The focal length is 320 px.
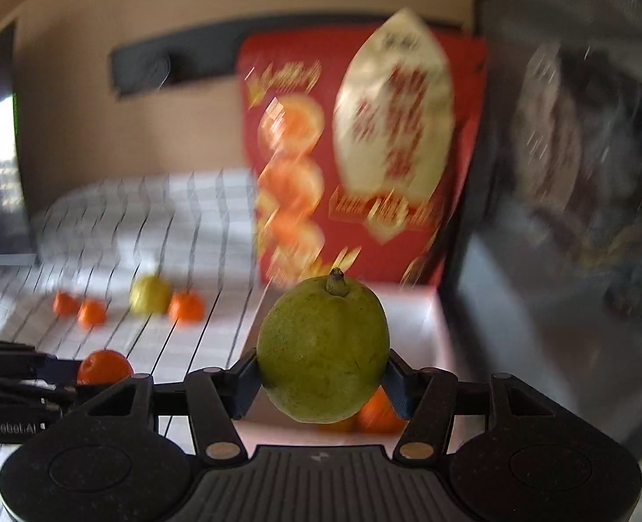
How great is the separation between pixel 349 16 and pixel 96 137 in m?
0.437

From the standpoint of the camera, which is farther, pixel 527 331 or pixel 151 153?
pixel 151 153

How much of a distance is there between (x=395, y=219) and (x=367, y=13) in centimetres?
26.9

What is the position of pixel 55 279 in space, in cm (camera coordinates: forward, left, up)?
(46.3, 49.4, -2.7)

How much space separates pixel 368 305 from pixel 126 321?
44.2cm

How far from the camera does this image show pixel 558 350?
198mm

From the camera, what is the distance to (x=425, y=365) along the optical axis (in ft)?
1.180

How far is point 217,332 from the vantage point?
41.0 cm

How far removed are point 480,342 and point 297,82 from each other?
0.350 meters

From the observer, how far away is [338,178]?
1.142ft

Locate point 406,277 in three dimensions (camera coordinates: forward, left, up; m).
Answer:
(0.387, -0.103, -0.020)

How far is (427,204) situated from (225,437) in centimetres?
32.5

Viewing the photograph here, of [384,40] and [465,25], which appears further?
[465,25]

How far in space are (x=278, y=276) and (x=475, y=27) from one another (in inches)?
16.59

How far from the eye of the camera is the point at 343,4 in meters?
0.319

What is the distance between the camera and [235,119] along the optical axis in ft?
1.403

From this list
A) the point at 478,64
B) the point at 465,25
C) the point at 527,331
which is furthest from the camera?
the point at 465,25

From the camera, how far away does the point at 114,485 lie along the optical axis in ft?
0.127

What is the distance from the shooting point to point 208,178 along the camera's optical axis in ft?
1.535

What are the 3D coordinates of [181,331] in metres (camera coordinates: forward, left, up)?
(0.410, 0.189, -0.094)

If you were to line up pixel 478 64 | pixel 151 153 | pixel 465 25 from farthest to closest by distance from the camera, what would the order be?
pixel 151 153, pixel 465 25, pixel 478 64

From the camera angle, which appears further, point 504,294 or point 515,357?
point 504,294

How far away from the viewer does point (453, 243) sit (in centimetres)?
40.2
